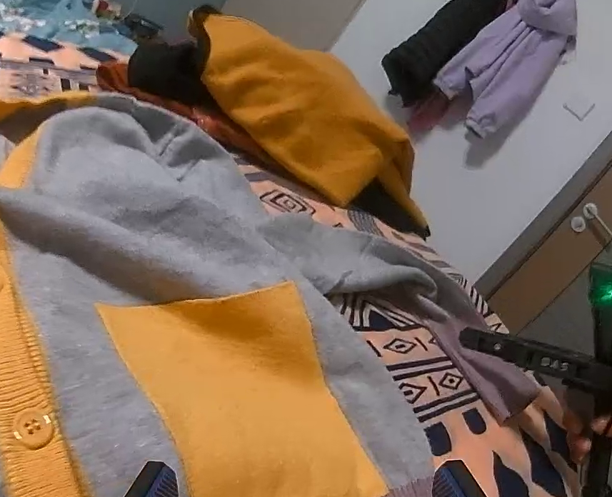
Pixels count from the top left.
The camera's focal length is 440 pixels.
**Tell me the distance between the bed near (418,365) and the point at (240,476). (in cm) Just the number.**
20

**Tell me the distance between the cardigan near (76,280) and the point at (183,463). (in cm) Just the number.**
10

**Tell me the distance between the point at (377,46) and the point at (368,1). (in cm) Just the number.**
25

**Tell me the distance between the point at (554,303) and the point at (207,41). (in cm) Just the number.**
134

